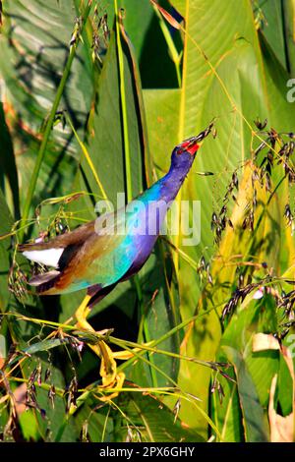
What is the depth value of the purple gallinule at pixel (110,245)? About 1.46 m.
